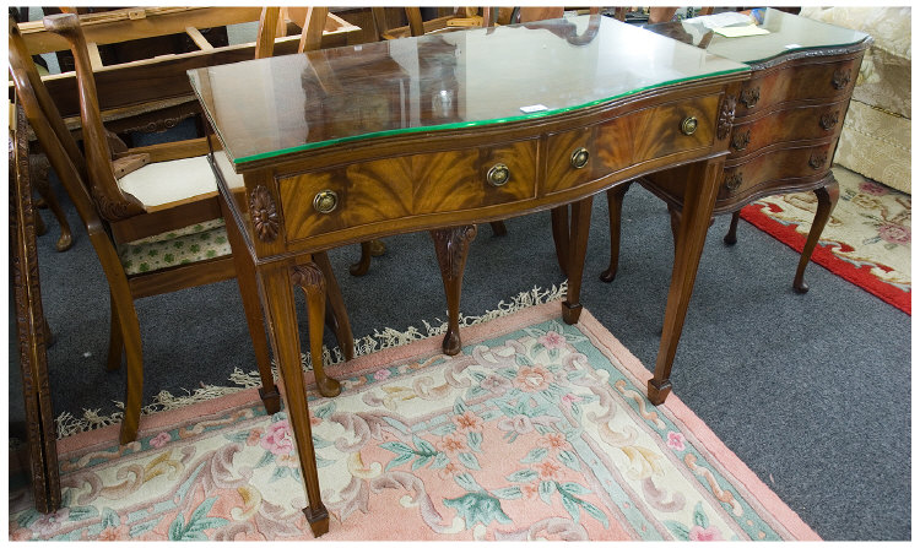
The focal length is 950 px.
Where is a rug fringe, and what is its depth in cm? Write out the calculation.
Pixel: (330, 359)
Opposite edges: (58, 433), (566, 289)
Size in pixels = √((566 − 58)² + (433 − 289)²) = 528 px
Real size ≈ 149.2 cm
Depth = focal length × real size / size in pixels = 950 × 149.2 / 528 = 268.4 cm
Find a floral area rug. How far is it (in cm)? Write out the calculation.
Pixel: (432, 456)
Opposite edges: (15, 493), (720, 444)
Size in pixels = √((720 − 15)² + (493 − 444)²) = 707 px
Real size ≈ 172.4 cm
Depth = focal length × real size / size in pixels = 950 × 172.4 / 707 = 231.7 cm
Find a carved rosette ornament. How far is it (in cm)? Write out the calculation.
Pixel: (264, 213)
Opposite edges: (258, 186), (270, 240)
Size in pixels = √((270 − 258)² + (240 − 186)²) = 55 px
Real size ≈ 10.0 cm
Depth = focal length × real size / size in pixels = 950 × 10.0 / 55 = 172.7 cm
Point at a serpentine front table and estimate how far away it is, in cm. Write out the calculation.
Pixel: (454, 158)
Opposite edges: (228, 207), (734, 95)
Size in pixels = √((734 − 228)² + (207 − 95)²) = 518 px
Real size ≈ 103.8 cm
Depth = focal length × real size / size in pixels = 950 × 103.8 / 518 = 190.4 cm
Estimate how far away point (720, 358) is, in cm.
264.0
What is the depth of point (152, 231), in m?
2.243
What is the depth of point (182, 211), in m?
2.252
